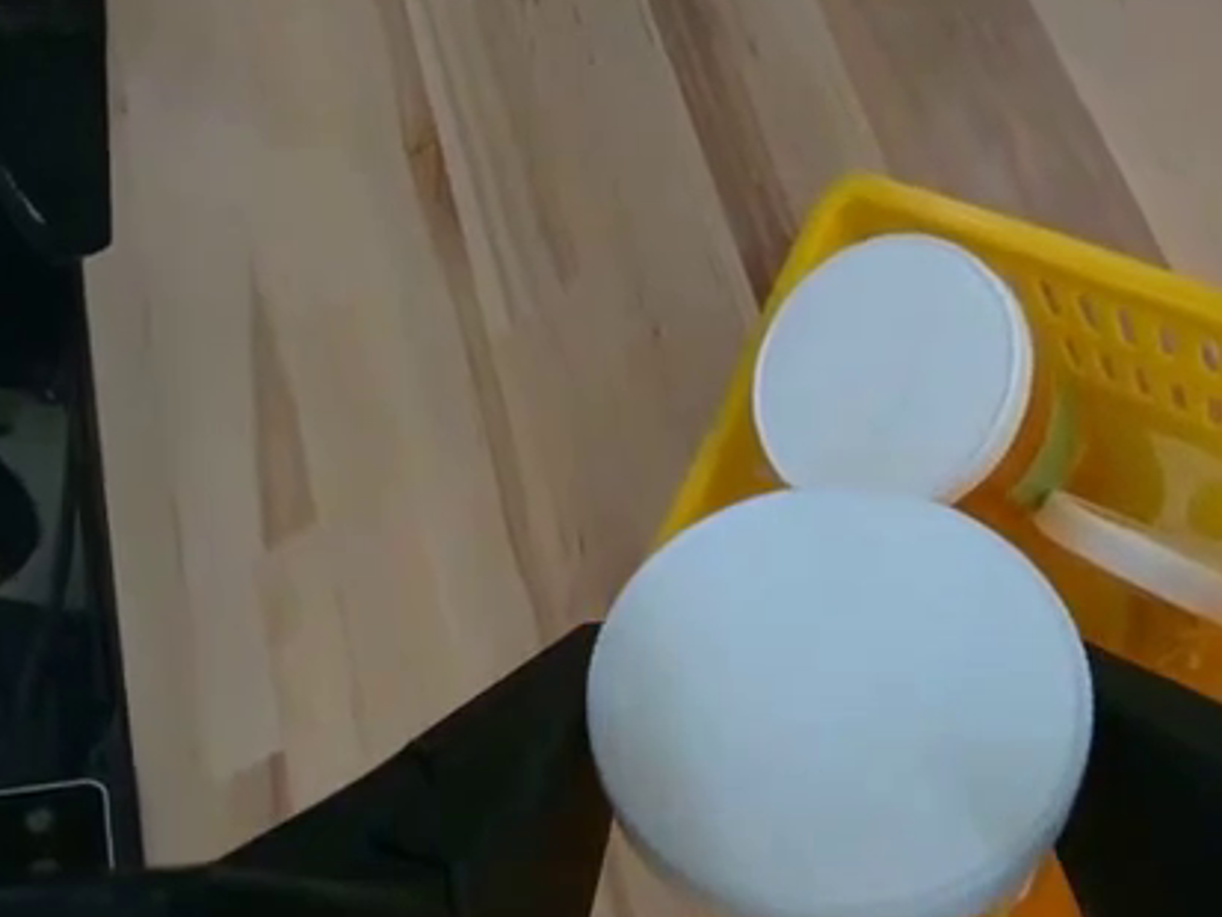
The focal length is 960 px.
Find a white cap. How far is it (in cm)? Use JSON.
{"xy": [838, 687], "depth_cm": 8.4}
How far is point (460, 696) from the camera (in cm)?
28.6
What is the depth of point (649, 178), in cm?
27.1
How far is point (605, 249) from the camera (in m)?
0.277
